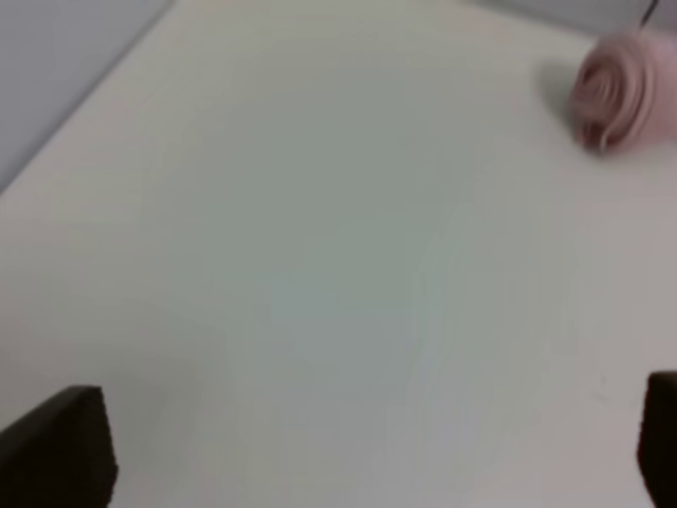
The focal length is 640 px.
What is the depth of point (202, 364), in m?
0.366
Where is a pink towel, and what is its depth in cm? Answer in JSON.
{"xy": [624, 95], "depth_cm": 43.9}
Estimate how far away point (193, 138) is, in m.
0.468
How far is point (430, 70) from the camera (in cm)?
54.6
